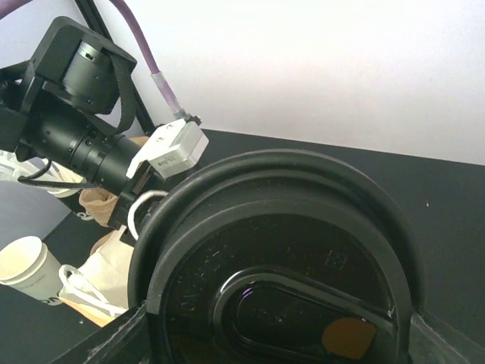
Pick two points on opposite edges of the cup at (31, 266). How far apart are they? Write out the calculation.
Real size ≈ 10.8 cm
Edges: (31, 236), (31, 296)
Apparent size = 296 − 236 = 60 px
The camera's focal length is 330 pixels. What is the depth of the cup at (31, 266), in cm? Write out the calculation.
Depth = focal length × real size / apparent size = 330 × 10.8 / 60 = 59.4 cm
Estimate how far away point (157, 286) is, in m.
0.083
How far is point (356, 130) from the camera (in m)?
0.764
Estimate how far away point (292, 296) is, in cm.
8.7
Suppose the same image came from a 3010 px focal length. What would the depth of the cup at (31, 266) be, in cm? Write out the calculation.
Depth = focal length × real size / apparent size = 3010 × 10.8 / 60 = 541.8 cm
